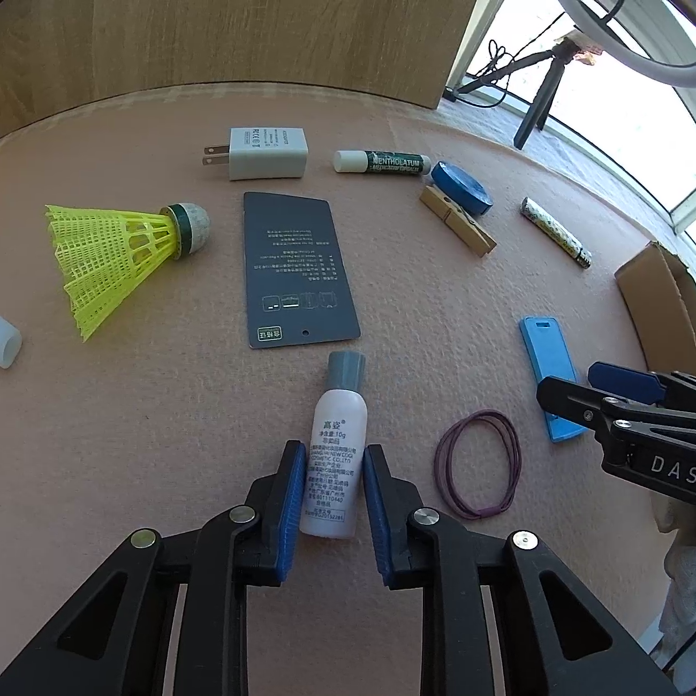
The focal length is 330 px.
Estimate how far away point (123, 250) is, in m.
0.108
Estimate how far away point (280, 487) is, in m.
0.090
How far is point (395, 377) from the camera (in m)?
0.150
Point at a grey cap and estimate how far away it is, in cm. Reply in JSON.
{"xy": [345, 363], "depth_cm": 13.1}
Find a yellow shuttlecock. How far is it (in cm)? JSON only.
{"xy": [107, 252], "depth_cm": 10.0}
